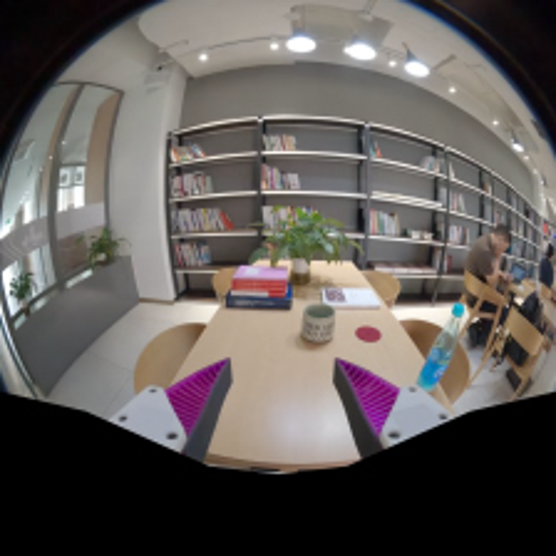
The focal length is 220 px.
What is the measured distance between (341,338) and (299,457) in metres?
0.406

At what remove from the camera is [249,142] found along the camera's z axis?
208.5cm

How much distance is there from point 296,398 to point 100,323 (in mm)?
2321

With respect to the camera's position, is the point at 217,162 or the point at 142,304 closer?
the point at 217,162

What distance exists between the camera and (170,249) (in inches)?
90.81

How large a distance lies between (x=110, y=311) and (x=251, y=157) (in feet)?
7.674

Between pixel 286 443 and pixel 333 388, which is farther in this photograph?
pixel 333 388

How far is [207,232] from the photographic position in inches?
88.93

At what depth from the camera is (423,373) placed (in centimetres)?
39.4

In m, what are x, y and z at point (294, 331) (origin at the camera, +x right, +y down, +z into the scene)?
(0.049, 0.173, 0.680)

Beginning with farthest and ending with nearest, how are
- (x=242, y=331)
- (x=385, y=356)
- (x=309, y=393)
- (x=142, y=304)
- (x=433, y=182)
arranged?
(x=142, y=304) > (x=433, y=182) > (x=242, y=331) > (x=385, y=356) > (x=309, y=393)

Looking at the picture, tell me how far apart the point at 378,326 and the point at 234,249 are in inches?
83.90

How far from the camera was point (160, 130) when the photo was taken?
1.707m

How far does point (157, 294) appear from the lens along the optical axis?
243.2 cm

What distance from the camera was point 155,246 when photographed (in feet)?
7.233

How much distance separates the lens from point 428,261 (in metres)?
2.399

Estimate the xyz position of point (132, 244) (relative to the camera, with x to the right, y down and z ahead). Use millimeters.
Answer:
(-1800, -405, 2210)

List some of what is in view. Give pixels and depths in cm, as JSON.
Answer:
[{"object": "cup", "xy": [318, 323], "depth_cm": 58.5}, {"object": "wooden table", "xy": [261, 373], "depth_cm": 50.1}, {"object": "blue bottle", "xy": [440, 363], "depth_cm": 34.7}, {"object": "plant", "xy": [306, 237], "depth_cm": 90.1}]
